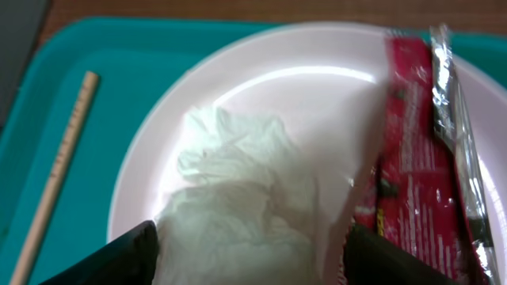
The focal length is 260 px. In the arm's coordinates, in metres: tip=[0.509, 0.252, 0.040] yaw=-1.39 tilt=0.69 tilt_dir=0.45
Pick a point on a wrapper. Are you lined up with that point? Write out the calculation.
Wrapper: at (453, 129)
Spot straight below the gripper: (263, 228)
Gap right in the picture ~ 0.072 m
Gap up in the picture ~ 0.037 m
Picture right, in the arm's axes = (cos(yaw), sin(yaw)) = (cos(-1.39), sin(-1.39)) = (0.180, -0.984)
Picture up, in the arm's axes = (-sin(yaw), cos(yaw)) = (0.984, 0.180)
Move = gap right * picture right + gap up * picture up = 0.072 * (0.180, -0.984) + 0.037 * (0.984, 0.180) = (0.049, -0.064) m
Target = tip + move = (0.509, 0.252) + (0.049, -0.064) = (0.558, 0.188) m
Length of the move = sqrt(0.049**2 + (-0.064)**2) = 0.081 m
Lined up (within 0.02 m)? 0.081 >= 0.02, so no
